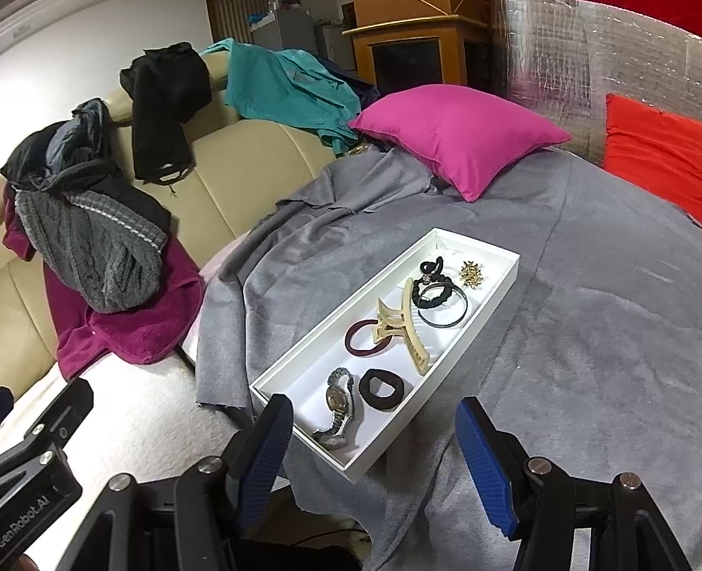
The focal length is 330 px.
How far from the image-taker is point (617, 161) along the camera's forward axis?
2.145 feet

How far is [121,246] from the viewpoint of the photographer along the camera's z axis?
482 millimetres

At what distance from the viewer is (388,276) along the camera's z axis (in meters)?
0.424

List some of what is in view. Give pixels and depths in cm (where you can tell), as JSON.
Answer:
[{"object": "gold brooch", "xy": [472, 274], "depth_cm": 42.1}, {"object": "silver watch", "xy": [338, 405], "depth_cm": 30.5}, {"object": "long white tray", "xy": [494, 301], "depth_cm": 36.0}, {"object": "black scrunchie", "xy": [380, 389], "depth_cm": 32.1}, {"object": "red cushion", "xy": [659, 155]}, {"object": "grey cloth", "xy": [606, 365], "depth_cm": 28.2}]

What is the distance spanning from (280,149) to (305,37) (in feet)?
13.430

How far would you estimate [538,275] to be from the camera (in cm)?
42.7

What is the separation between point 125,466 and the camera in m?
0.298

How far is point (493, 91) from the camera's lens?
0.957 meters

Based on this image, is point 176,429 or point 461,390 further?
point 176,429

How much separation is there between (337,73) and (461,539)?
114.0cm

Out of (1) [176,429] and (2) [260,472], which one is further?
(1) [176,429]

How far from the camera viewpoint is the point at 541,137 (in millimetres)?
605

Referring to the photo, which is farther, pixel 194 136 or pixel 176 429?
pixel 194 136

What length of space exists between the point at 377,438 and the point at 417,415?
6.1 cm

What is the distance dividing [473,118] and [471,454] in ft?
2.188

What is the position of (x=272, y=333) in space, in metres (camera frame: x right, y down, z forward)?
(-0.107, 0.064, 0.440)

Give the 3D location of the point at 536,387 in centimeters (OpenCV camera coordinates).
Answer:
(18.9, 10.1, 28.7)

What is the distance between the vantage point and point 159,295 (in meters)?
0.541
